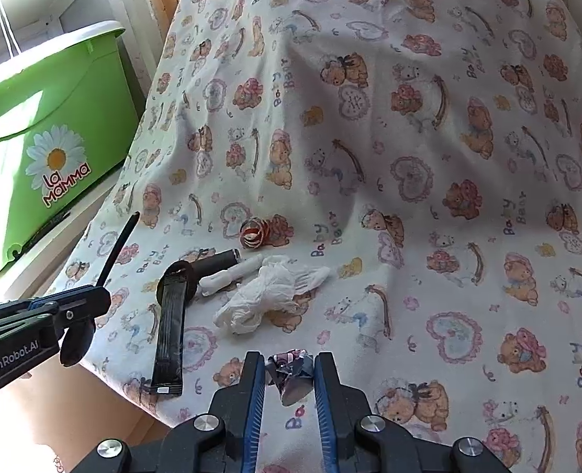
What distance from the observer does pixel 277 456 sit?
0.13 metres

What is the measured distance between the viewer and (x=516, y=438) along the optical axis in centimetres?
10.1

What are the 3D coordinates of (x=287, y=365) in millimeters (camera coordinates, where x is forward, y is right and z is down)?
(114, -1, 48)

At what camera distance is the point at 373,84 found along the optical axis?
220 mm

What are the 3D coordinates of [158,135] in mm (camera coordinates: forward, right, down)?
(372, -166, -132)

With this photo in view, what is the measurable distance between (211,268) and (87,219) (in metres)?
0.31

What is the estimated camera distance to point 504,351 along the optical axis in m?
0.14

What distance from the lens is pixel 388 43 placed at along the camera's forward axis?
0.21 metres

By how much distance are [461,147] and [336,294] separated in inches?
5.67

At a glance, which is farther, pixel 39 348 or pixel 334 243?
pixel 334 243

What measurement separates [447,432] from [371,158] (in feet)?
0.65

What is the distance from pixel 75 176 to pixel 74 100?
0.13 meters

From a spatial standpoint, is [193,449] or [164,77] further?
[164,77]

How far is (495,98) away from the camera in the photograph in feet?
0.67

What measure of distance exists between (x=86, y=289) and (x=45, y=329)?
6.8 centimetres

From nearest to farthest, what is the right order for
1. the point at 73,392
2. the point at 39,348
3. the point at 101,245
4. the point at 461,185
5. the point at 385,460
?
the point at 385,460 < the point at 39,348 < the point at 461,185 < the point at 101,245 < the point at 73,392

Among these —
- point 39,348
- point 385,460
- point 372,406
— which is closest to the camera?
point 385,460

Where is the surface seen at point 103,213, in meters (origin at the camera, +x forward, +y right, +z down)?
(0.354, -0.234, -0.035)

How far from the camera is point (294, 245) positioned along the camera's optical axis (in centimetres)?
25.6

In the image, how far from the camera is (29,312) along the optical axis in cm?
11.8

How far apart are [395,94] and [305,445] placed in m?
0.23

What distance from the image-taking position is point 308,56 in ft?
0.75

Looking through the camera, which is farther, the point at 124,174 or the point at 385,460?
the point at 124,174
